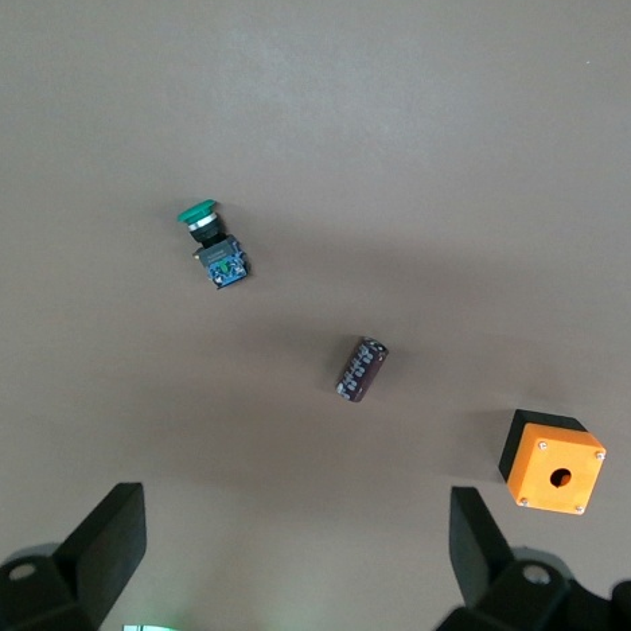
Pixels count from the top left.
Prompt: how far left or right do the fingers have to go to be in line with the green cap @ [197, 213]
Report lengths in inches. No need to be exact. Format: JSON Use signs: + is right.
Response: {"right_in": -4}

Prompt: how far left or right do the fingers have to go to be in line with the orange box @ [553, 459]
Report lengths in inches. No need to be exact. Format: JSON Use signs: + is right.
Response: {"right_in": 9}

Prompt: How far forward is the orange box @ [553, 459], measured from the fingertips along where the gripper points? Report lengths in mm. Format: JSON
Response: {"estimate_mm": 328}

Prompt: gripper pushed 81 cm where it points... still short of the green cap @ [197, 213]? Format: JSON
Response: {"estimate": false}

